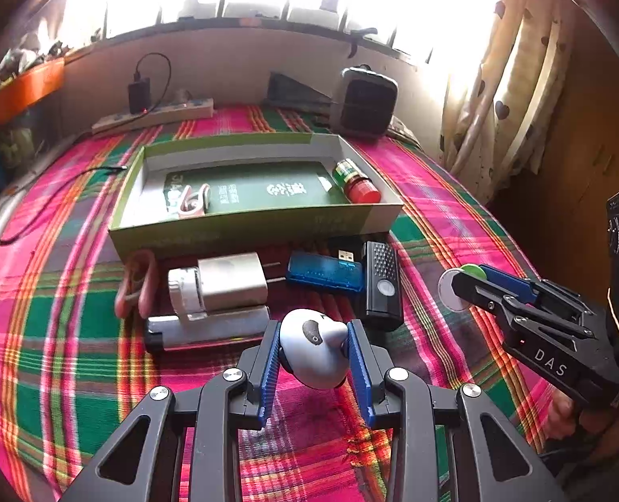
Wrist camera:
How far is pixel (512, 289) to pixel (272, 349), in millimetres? 180 millimetres or so.
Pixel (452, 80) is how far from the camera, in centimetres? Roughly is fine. It's roughly 45 centimetres from the lens.
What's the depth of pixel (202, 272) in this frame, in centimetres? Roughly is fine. 14 centimetres, roughly.
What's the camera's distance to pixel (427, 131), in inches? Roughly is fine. It's 26 inches away.
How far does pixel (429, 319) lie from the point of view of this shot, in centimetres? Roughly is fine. 17 centimetres or so.
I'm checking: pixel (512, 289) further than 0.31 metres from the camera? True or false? False
